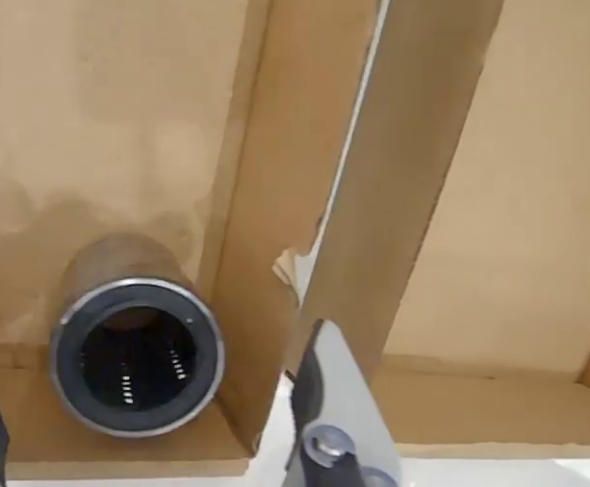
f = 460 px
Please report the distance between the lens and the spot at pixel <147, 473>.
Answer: The spot at pixel <147, 473> sits about 13.7 centimetres away.
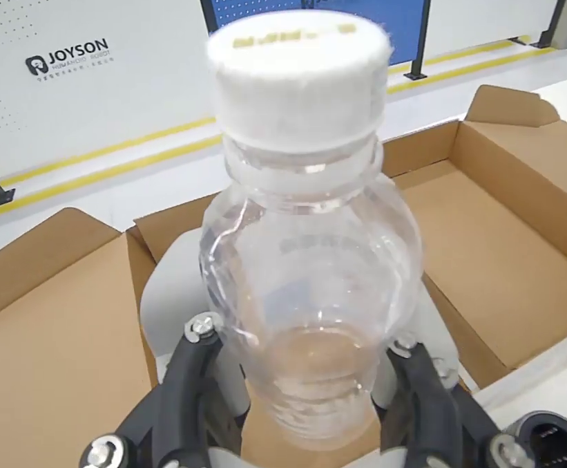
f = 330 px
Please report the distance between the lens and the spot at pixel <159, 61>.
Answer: The spot at pixel <159, 61> sits about 201.4 centimetres away.
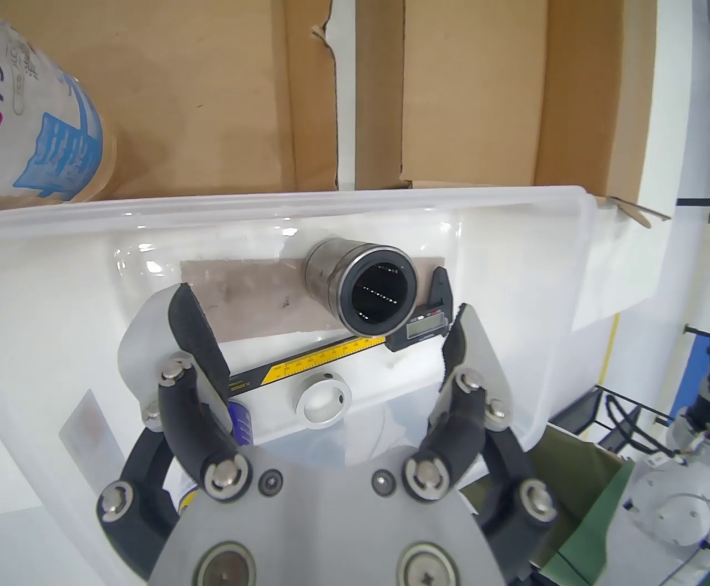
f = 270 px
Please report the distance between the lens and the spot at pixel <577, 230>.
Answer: The spot at pixel <577, 230> sits about 16.0 centimetres away.
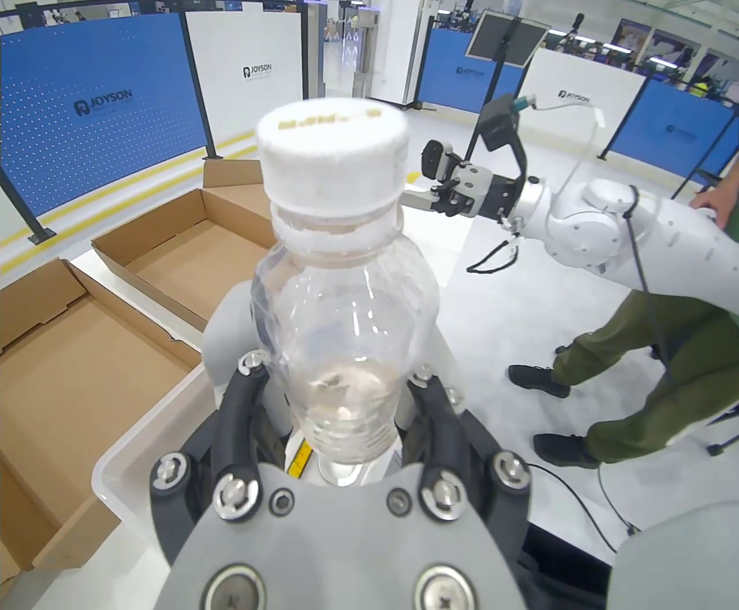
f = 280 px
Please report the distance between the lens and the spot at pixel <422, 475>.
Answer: The spot at pixel <422, 475> sits about 6.4 centimetres away.
